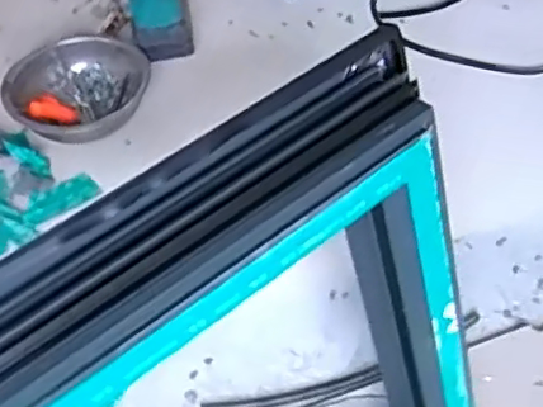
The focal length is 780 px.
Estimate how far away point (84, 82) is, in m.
0.987
